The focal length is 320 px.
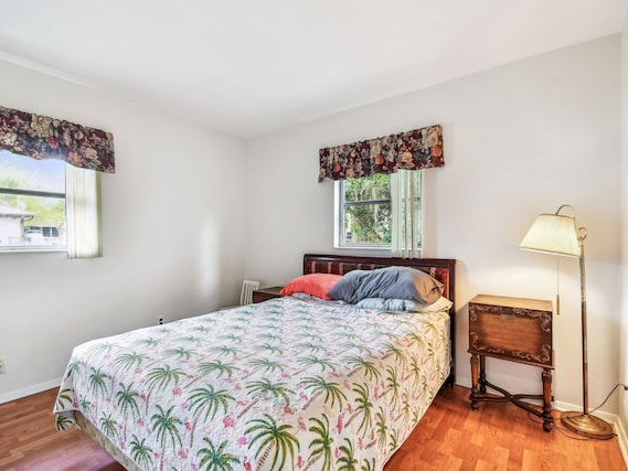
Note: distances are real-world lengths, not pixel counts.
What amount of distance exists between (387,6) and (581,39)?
4.74 feet

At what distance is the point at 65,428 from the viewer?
183 centimetres

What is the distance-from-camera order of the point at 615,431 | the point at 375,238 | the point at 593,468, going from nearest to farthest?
the point at 593,468, the point at 615,431, the point at 375,238

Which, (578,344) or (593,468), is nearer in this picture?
(593,468)

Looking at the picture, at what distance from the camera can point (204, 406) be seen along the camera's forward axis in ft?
3.82

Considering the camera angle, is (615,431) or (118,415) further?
(615,431)

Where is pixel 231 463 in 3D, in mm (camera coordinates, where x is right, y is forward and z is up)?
(-255, 999, -706)

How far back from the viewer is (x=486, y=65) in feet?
8.33

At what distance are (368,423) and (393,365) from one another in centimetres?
37

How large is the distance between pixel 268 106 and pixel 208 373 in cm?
279

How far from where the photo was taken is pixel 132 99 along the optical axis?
322 centimetres

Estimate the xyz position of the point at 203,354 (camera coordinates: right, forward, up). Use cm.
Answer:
(-55, 163, -60)

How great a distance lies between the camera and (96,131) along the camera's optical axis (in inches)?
114

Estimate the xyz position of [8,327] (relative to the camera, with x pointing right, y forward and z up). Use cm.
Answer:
(-236, 254, -71)

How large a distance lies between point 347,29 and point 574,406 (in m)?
3.05

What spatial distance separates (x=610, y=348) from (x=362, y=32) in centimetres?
271

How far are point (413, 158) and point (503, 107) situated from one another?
78cm

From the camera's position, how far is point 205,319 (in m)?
2.33

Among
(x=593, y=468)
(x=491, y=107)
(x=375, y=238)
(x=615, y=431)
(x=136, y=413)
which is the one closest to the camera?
(x=136, y=413)

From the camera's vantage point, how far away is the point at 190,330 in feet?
6.75

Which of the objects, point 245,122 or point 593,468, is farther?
point 245,122

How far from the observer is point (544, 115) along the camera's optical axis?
92.3 inches

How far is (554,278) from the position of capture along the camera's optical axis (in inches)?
90.3
